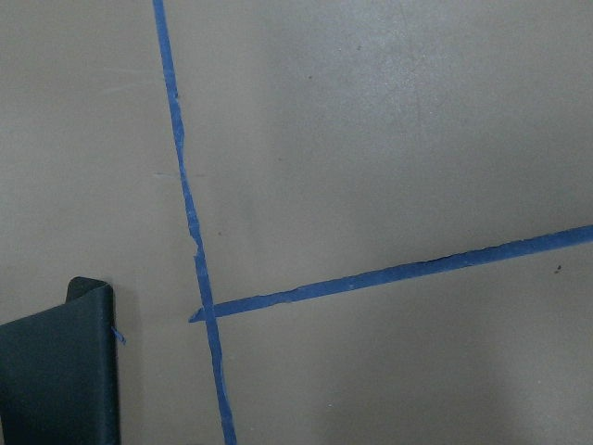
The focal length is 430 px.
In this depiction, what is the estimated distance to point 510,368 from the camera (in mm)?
275

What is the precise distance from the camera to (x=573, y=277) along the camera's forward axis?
0.269 m

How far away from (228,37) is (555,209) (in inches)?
10.83

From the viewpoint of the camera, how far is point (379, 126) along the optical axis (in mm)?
310

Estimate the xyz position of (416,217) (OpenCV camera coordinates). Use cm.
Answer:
(8.3, -0.3, 29.8)

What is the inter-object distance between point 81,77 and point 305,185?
0.784 ft

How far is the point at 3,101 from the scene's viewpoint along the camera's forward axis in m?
0.416

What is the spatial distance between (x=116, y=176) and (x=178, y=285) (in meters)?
0.112

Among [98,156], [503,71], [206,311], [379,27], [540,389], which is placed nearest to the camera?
[540,389]

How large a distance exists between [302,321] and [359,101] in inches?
6.58

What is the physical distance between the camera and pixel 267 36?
34.1cm

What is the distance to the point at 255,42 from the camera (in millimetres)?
344

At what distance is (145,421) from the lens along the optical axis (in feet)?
1.132

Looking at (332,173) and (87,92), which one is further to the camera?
(87,92)

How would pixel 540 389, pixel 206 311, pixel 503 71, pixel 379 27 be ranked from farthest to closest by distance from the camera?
pixel 206 311 → pixel 379 27 → pixel 503 71 → pixel 540 389

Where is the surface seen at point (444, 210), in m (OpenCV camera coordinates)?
(0.100, -0.007, 0.293)

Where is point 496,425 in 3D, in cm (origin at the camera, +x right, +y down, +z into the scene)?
(12.8, 13.2, 27.5)

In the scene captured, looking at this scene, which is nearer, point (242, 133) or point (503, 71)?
point (503, 71)

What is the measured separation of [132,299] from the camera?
0.357 metres

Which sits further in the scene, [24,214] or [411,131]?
[24,214]

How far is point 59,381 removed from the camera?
0.358 m

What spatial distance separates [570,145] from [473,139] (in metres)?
0.058
